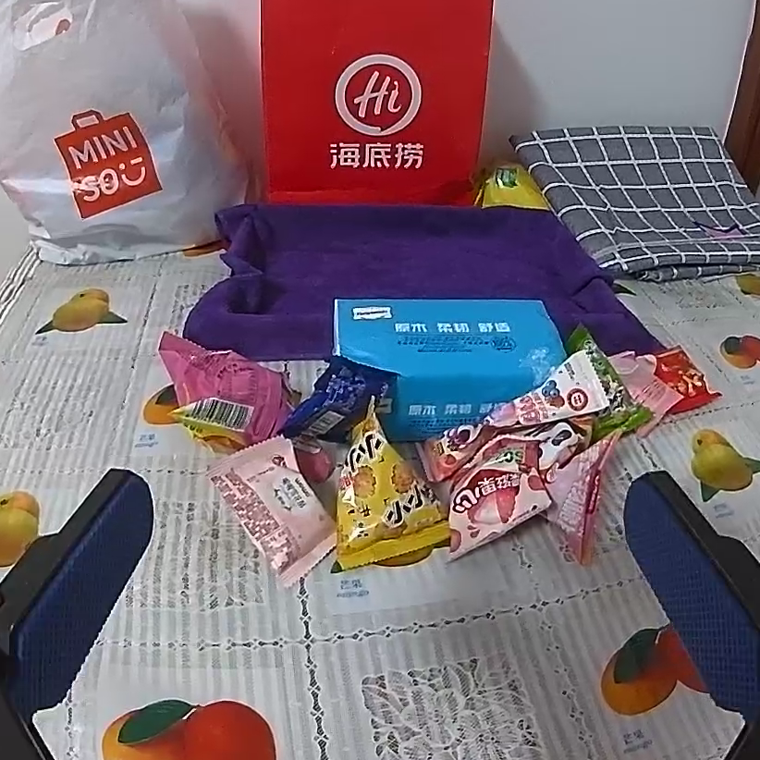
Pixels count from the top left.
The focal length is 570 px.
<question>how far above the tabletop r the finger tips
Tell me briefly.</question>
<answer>The tips are 17.8 cm up.</answer>
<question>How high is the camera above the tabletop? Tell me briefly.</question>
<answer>The camera is at 28.0 cm.</answer>
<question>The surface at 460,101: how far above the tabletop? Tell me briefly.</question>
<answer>It's 15.1 cm up.</answer>
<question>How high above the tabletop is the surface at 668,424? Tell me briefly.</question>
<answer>It's 0.0 cm up.</answer>
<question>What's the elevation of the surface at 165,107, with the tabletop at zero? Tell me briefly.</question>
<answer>It's 16.0 cm up.</answer>
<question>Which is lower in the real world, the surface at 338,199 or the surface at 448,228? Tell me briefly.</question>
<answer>It's the surface at 448,228.</answer>
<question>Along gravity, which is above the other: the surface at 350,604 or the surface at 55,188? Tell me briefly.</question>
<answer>The surface at 55,188 is higher.</answer>
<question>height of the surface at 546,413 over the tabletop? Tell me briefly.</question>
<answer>It's 4.7 cm up.</answer>
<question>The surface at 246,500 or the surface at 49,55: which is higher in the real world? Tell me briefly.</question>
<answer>It's the surface at 49,55.</answer>
